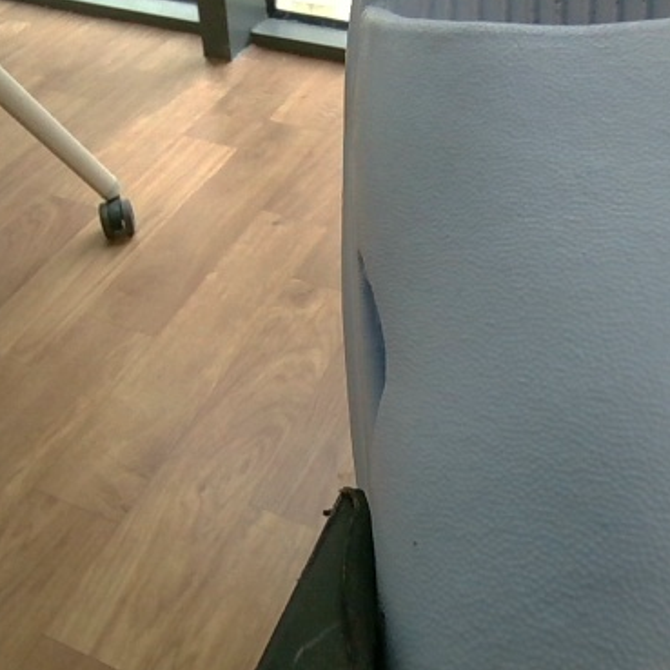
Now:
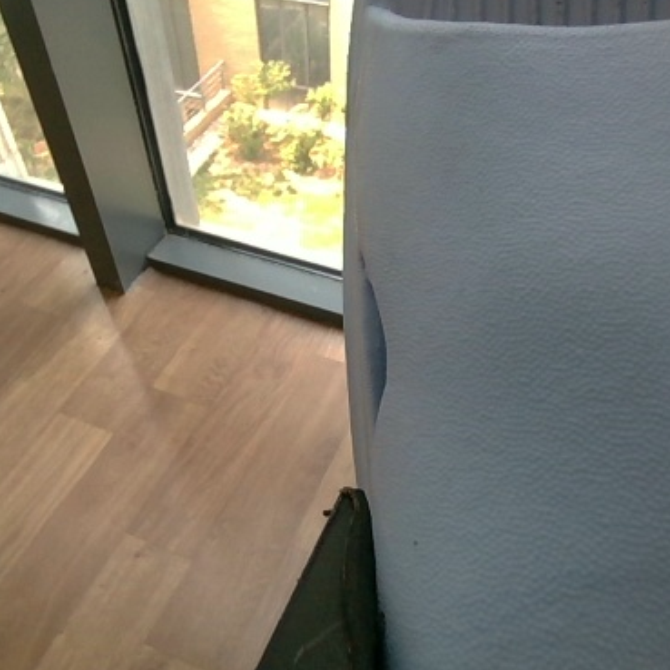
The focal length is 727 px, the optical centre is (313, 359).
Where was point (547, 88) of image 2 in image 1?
moved
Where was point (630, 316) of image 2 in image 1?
moved
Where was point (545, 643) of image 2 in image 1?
on the gripper
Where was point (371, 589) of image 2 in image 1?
on the gripper
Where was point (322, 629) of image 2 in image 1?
on the gripper
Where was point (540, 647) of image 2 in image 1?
on the gripper
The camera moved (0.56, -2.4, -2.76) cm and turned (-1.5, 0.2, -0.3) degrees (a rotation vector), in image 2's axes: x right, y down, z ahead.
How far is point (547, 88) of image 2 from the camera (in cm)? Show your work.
Same point in image 1: it moved, so can't triangulate
Depth ~ 7.7 cm
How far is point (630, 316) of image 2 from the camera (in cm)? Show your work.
Same point in image 1: it moved, so can't triangulate
Depth ~ 6.6 cm
